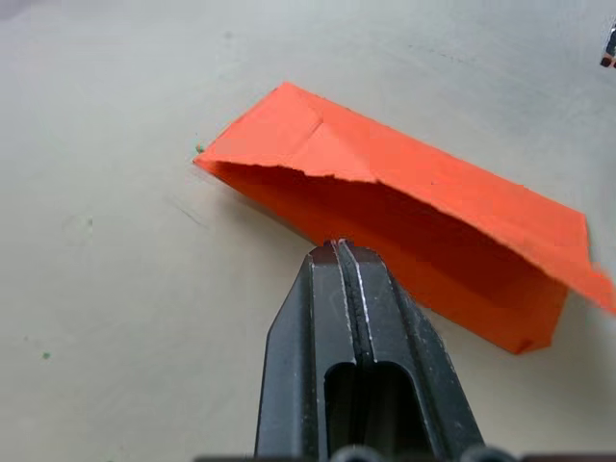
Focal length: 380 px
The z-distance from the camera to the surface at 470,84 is 192 mm.
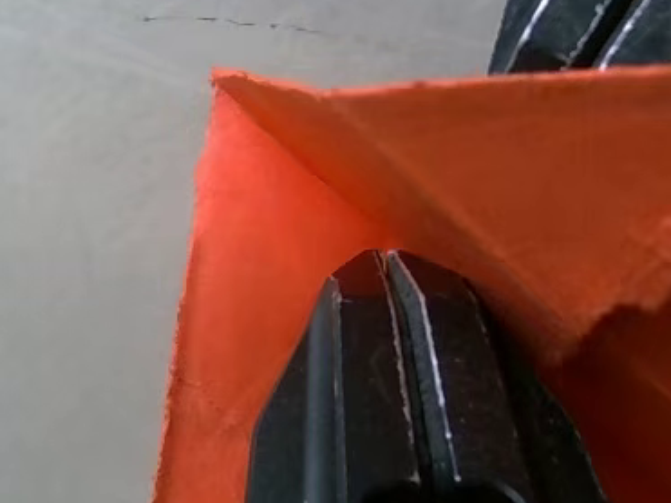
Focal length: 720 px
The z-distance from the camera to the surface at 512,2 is 81 mm.
